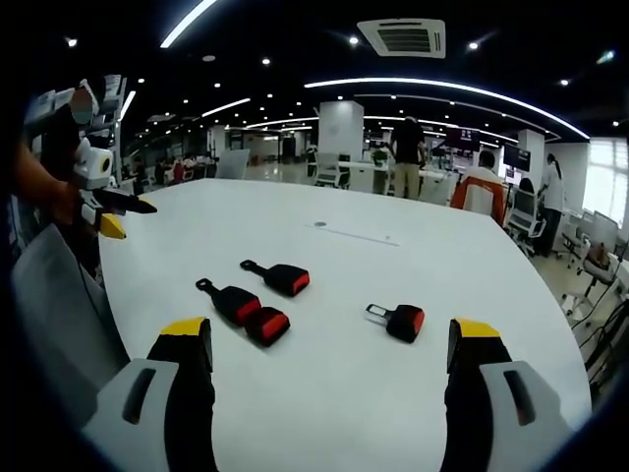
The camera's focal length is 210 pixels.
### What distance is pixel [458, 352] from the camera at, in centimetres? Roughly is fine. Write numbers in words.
Six centimetres

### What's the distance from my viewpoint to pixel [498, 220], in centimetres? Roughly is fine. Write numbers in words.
One hundred sixty-four centimetres

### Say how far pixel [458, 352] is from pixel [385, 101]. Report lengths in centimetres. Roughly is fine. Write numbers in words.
Six hundred seventy-four centimetres

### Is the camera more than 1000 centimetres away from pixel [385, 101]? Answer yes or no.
No

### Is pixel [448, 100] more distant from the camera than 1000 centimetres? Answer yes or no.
No

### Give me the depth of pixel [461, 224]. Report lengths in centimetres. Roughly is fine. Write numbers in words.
Seventy-two centimetres

